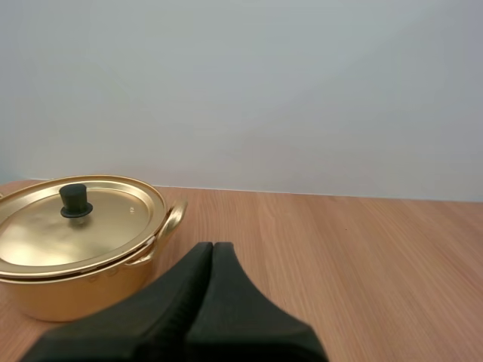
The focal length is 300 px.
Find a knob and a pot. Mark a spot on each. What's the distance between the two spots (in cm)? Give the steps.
Knob: pixel (76, 205), depth ~ 26.6 cm
Pot: pixel (83, 237), depth ~ 24.7 cm
Offset in the image plane ~ 3.1 cm
Depth offset = 26.6 - 24.7 = 1.9 cm
Total distance = sqrt(offset in the image plane**2 + depth offset**2) = sqrt(3.1**2 + 1.9**2) = 3.6 cm
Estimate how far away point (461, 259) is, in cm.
38.5
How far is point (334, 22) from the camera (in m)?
0.40
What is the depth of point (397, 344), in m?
0.26
